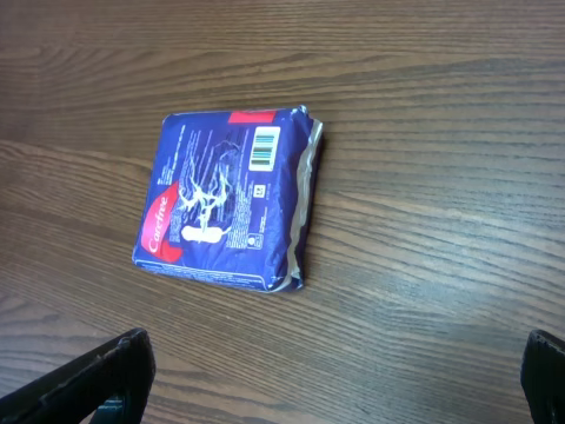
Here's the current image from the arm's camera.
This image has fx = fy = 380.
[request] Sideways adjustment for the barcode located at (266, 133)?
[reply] 1.9 inches left.
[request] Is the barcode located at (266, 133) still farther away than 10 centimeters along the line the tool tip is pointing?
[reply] Yes.
